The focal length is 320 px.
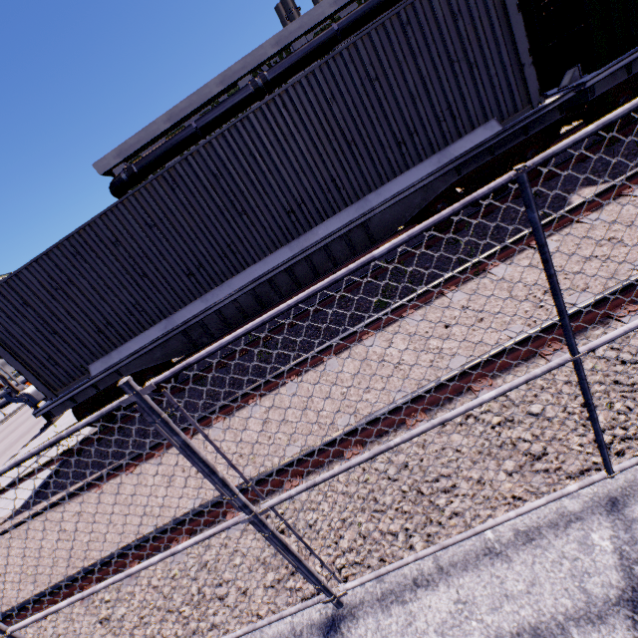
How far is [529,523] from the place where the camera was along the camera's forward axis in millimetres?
2184

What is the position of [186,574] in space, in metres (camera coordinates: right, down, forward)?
(-1.31, 2.53, 3.16)

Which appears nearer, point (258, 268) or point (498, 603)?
point (498, 603)

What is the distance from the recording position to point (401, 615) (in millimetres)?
2137

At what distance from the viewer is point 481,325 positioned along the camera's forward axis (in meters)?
3.95

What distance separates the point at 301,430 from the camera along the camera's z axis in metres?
4.10

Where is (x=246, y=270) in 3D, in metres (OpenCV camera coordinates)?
(-1.54, -1.03, 6.82)

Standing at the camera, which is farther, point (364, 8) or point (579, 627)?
point (364, 8)

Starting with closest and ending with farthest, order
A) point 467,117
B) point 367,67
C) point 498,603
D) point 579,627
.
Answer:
point 579,627 → point 498,603 → point 367,67 → point 467,117

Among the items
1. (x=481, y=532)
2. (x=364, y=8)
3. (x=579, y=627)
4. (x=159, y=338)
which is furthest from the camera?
(x=364, y=8)

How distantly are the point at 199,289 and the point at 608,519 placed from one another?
690cm

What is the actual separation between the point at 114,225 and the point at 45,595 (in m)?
5.84

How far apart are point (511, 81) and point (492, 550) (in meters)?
7.45

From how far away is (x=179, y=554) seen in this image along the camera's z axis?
337cm

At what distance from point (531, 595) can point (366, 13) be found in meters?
25.3

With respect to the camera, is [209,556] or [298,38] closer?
[209,556]

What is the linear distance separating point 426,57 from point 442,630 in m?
7.70

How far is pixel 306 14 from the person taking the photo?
18641 mm

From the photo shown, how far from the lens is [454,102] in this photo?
5.98 meters

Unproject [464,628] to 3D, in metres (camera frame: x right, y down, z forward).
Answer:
(0.88, 1.87, 1.93)

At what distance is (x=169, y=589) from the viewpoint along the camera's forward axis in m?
3.13

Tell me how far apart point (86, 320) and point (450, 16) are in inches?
363

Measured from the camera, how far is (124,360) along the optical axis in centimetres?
721
